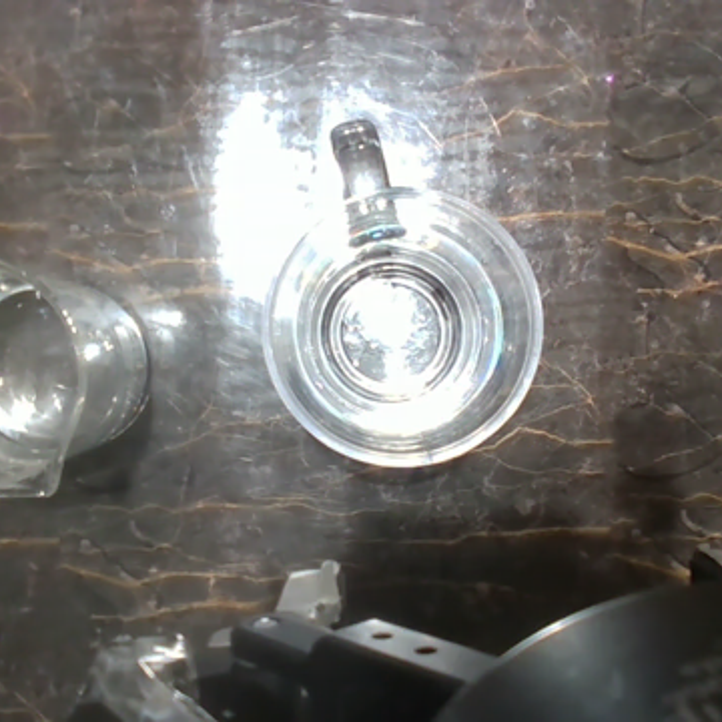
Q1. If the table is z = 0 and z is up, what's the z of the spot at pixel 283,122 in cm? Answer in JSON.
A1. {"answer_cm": 0.0}

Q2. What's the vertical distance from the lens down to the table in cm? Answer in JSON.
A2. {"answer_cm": 42.4}

